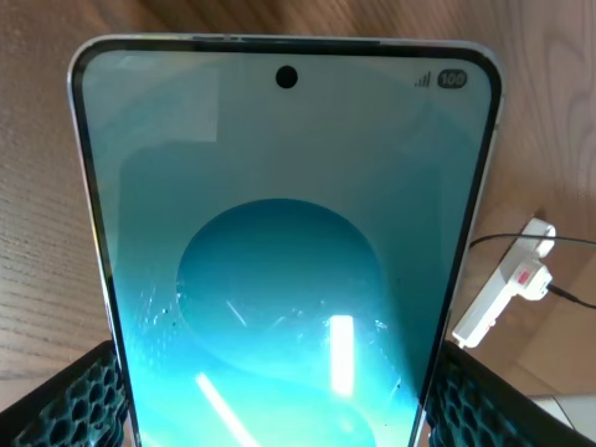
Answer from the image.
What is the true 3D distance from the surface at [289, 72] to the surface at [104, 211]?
4.2 cm
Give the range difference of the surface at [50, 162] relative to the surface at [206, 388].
9.2 cm
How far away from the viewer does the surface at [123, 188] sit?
7.0 cm
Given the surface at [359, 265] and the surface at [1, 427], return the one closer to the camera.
the surface at [1, 427]
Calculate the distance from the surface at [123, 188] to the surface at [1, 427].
4.1 cm
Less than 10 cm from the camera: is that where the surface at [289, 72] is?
yes
